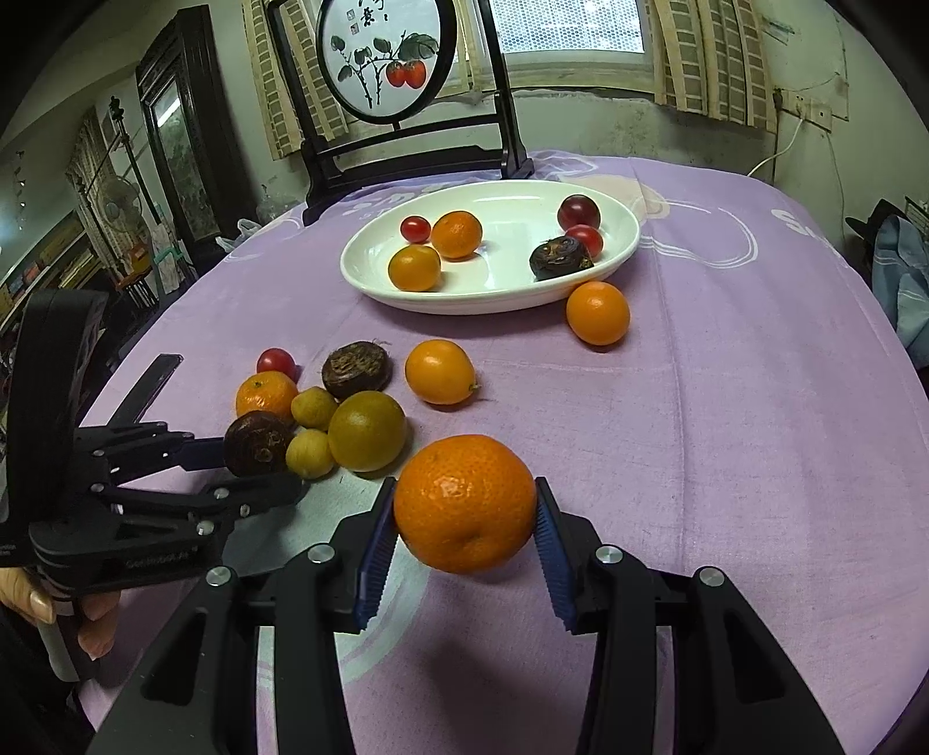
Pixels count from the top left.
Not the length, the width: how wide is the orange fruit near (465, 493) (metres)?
Roughly 0.042 m.
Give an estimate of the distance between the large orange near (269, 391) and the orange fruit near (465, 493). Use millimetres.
roughly 152 mm
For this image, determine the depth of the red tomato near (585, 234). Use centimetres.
Depth: 24.0 cm.
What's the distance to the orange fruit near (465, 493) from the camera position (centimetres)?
9.5 cm from the camera.
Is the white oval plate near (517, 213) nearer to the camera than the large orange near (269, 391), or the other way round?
The large orange is the nearer one.
